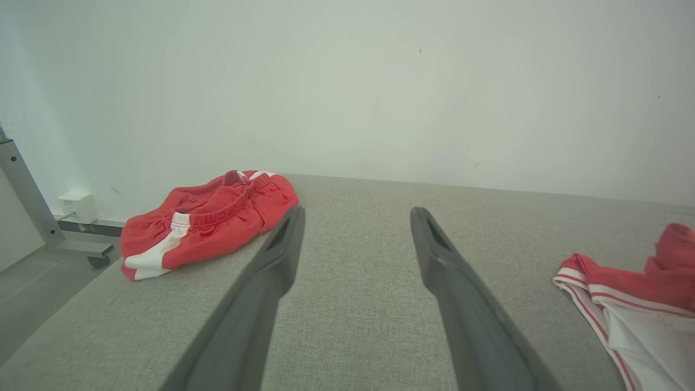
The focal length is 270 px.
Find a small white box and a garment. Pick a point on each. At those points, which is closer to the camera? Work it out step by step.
Small white box: pixel (78, 202), depth ~ 79.5 cm
Garment: pixel (210, 216), depth ~ 30.8 cm
Depths: 30.8 < 79.5
Closer: garment
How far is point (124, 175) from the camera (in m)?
0.768
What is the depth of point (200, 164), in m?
0.726
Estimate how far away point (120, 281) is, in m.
0.281
